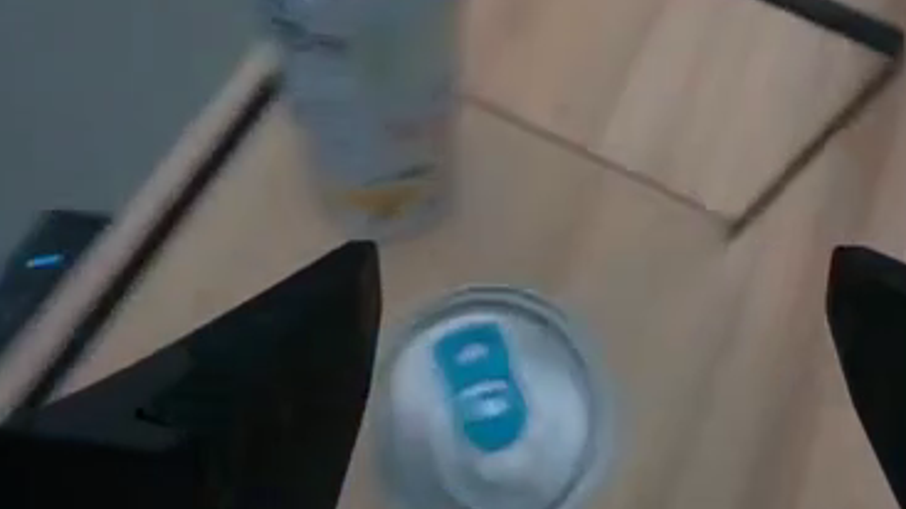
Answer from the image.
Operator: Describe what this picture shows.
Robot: A blurry view between two black gripper fingers shows the top of a silvery can with a blue tab on a light wood-look surface, with a pale container behind it and a dark object with a glowing blue light off to the left.
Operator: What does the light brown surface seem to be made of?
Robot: It seems to be made of wood or a wood-look laminate.
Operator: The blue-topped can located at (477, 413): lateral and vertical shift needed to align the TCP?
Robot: Left 2.5 centimetres; down 4.8 centimetres
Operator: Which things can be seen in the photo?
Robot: There is a can with a blue pull tab, a blurry pale container with a yellow patch near its base, a light brown surface, a dark object with a small blue light, and two black gripper fingers.
